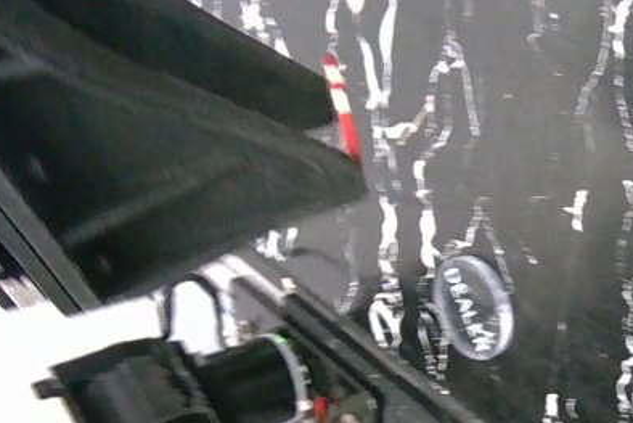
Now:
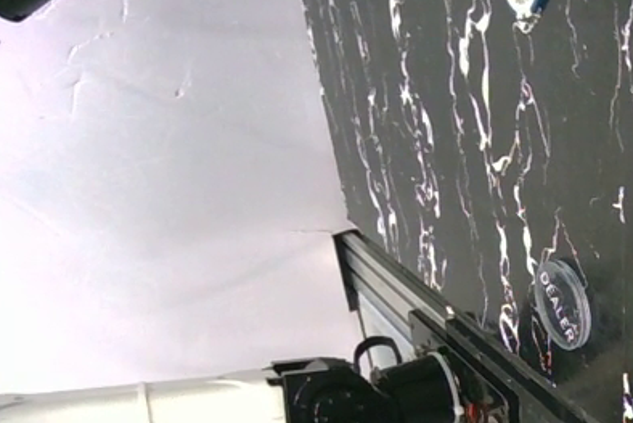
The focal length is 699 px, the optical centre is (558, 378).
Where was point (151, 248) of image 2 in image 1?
out of view
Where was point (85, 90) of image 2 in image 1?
out of view
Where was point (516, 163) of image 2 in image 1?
[423, 134]
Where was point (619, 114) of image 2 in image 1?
[593, 106]
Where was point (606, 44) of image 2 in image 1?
[587, 18]
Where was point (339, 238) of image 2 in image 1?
hidden
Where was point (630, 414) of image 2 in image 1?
out of view
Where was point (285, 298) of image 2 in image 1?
hidden
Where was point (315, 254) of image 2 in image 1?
hidden
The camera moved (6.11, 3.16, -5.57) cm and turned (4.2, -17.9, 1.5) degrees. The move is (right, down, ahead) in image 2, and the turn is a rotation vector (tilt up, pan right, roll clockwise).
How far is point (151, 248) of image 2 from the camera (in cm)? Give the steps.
Match in image 1: out of view, so can't triangulate
Estimated depth ~ 70.3 cm
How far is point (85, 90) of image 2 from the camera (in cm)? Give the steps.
Match in image 1: out of view, so can't triangulate
Estimated depth ~ 61.8 cm
